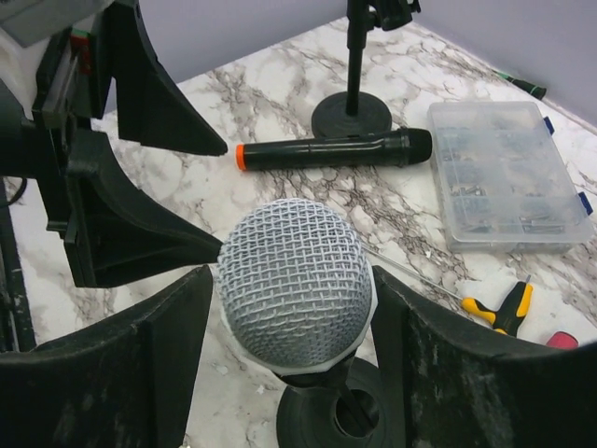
### Please report the distance between the lens and the point at (558, 321).
approx. 13.8 in

### Next: the point at (224, 118) or the point at (39, 162), which is closer to the camera?
the point at (39, 162)

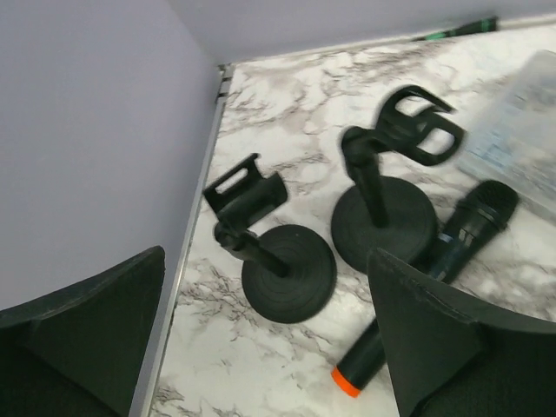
### Please report the distance between the lens and the point at (292, 369).
approx. 14.2 in

